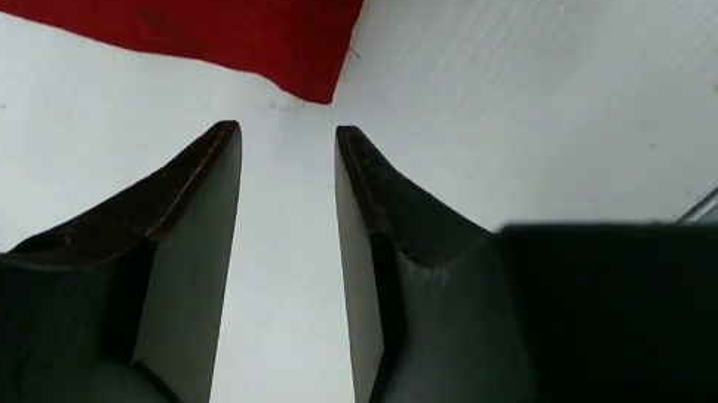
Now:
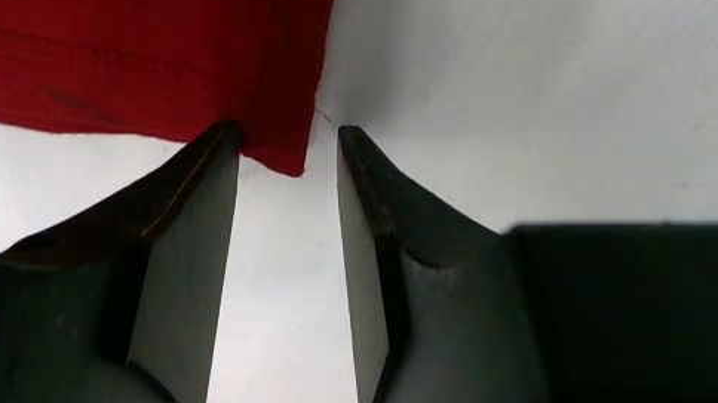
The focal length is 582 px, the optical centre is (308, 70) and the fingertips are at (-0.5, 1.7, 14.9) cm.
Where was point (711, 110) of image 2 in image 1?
[673, 72]
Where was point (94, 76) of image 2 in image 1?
[179, 1]
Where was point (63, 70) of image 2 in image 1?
out of view
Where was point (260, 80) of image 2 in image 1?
[308, 13]
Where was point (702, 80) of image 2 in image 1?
[665, 43]
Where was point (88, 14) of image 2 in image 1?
out of view
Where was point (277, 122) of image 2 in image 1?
[316, 52]
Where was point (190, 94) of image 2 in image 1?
[253, 22]
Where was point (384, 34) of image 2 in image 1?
out of view
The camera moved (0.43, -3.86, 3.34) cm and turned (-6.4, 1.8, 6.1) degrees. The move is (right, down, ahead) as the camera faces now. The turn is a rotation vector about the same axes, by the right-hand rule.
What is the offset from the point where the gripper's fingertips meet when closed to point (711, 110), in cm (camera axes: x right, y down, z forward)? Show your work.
Match in image 1: (673, 72)
Lens distortion: small
Without the rotation = (673, 72) rotated by (6.4, -1.8, -6.1) degrees = (646, -30)
Parallax in y = -30 - 110 = -140 px
Pixels from centre = -30 - 70 = -100 px
Depth = (focal length * move down - pixels from centre * move ahead) / parallax = (582 * (-3.86) - (-100) * 3.34) / (-140) = (-2246.52 - (-334)) / (-140) = -1912.52 / (-140) = 13.7 cm
Right of the camera = (x - centre x) * depth / focal length = (711 - 308) * 13.7 / 582 = 9.5 cm
Down from the camera = (y - centre y) * depth / focal length = (110 - 70) * 13.7 / 582 = 0.9 cm
Offset = (right, down, depth) - fingertips = (9.5, 0.9, 13.7) - (-0.5, 1.7, 14.9) = (10.0, -0.8, -1.2) cm
Between the fingers? no
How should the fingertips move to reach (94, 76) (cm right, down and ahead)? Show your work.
Match in image 1: (179, 1)
Lens distortion: small
Without the rotation = (179, 1) rotated by (6.4, -1.8, -6.1) degrees = (147, -51)
Parallax in y = -51 - 76 = -127 px
Pixels from centre = -51 - 70 = -121 px
Depth = (focal length * move down - pixels from centre * move ahead) / parallax = (582 * (-3.86) - (-121) * 3.34) / (-127) = (-2246.52 - (-404.14)) / (-127) = -1842.38 / (-127) = 14.5 cm
Right of the camera = (x - centre x) * depth / focal length = (94 - 308) * 14.5 / 582 = -5.3 cm
Down from the camera = (y - centre y) * depth / focal length = (76 - 70) * 14.5 / 582 = 0.1 cm
Offset = (right, down, depth) - fingertips = (-5.3, 0.1, 14.5) - (-0.5, 1.7, 14.9) = (-4.8, -1.6, -0.4) cm
Between the fingers? maybe
